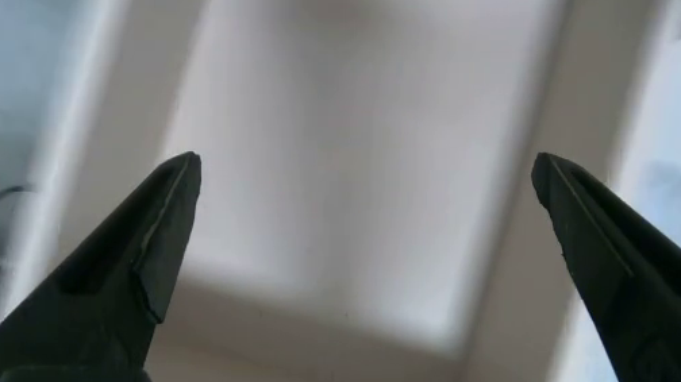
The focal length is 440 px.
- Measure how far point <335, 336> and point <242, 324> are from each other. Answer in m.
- Just about 0.087 meters.
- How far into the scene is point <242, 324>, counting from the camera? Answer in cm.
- 41.3 centimeters or so.
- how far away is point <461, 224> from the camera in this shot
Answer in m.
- Roughly 0.427 meters from the viewpoint.
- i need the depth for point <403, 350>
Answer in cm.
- It's roughly 42.3 centimeters from the lens.
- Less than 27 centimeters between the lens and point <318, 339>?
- No.
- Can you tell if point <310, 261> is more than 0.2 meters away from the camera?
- Yes.
